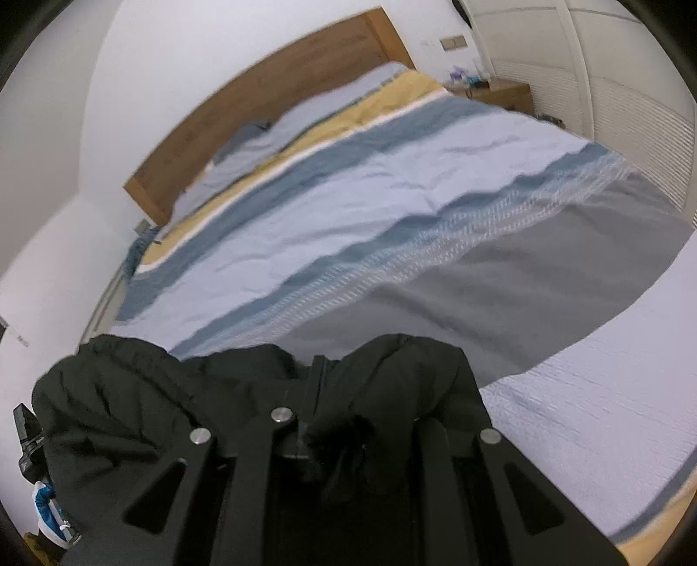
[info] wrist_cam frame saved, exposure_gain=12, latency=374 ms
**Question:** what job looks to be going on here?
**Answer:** it could be making or tidying the bed, though the photo doesn't show it for certain.

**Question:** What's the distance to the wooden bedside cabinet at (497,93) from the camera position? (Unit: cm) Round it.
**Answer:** 82 cm

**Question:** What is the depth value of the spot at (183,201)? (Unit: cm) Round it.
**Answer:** 120 cm

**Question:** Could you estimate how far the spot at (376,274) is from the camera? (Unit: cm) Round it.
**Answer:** 33 cm

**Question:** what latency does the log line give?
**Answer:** the log gives a latency of 374 ms.

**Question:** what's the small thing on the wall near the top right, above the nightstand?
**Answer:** it looks like a wall switch or socket plate.

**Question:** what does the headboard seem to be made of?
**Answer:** it seems to be made of wood.

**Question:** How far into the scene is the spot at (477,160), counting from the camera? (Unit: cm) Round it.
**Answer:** 39 cm

